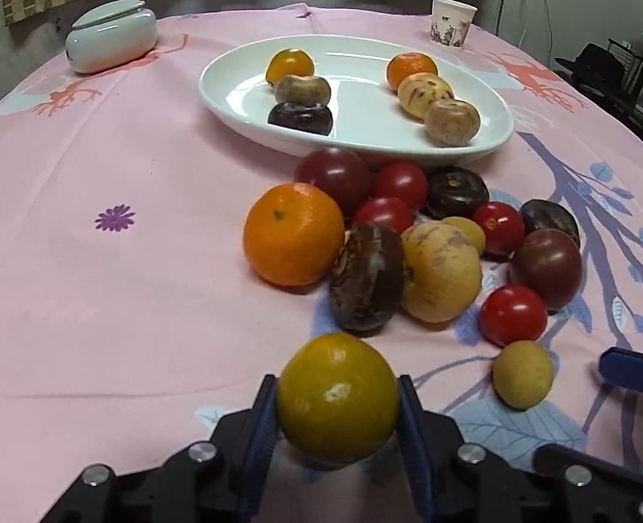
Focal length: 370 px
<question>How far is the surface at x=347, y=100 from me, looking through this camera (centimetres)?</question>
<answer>Around 29.1 centimetres</answer>
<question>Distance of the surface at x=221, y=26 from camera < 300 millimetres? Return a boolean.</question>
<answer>False</answer>
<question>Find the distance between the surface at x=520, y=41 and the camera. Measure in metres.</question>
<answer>Around 1.047 metres</answer>
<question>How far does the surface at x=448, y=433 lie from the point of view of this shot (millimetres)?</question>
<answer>Around 84 millimetres</answer>
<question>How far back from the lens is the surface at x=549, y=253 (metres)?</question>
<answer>Around 0.147 metres</answer>
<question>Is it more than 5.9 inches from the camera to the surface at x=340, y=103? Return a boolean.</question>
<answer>True</answer>
